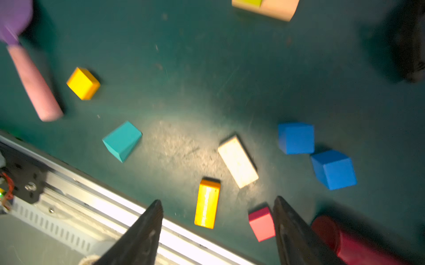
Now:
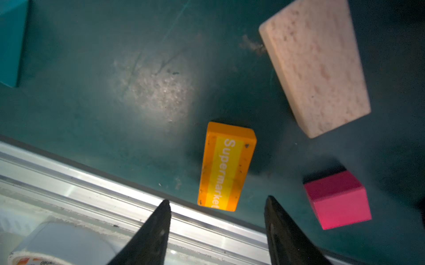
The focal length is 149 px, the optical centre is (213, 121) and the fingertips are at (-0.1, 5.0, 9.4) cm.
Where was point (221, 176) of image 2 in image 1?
[205, 206]
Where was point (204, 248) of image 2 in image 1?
out of view
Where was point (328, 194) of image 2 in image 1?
[255, 218]
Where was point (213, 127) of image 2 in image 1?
[202, 182]
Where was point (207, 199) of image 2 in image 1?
[199, 220]
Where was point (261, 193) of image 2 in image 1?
[228, 220]
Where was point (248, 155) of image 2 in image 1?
[216, 195]
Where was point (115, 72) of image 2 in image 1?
[165, 157]
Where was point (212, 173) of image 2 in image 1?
[201, 204]
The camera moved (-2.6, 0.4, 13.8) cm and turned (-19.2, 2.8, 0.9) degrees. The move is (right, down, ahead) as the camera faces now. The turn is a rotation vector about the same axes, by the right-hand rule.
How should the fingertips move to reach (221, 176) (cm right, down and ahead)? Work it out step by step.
Match in image 1: (205, 206)
Lens distortion: small, but non-square pixels can throw off triangulation
Estimated depth: about 9.5 cm
Right of the camera: about 0.5 cm
Down from the camera: about 3.3 cm
From the fingertips = (right, down, depth) - fingertips = (0.5, 3.3, 9.5) - (-0.1, 5.0, 9.4) = (0.6, -1.7, 0.1) cm
Would the fingertips close on that exact spot? maybe
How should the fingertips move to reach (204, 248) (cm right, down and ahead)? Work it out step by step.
Match in image 1: out of view, so can't triangulate
Estimated depth: about 15.6 cm
Right of the camera: about -1.0 cm
Down from the camera: about 12.4 cm
From the fingertips = (right, down, depth) - fingertips = (-1.0, 12.4, 15.6) - (-0.1, 5.0, 9.4) = (-0.9, 7.4, 6.2) cm
Would the fingertips close on that exact spot? no
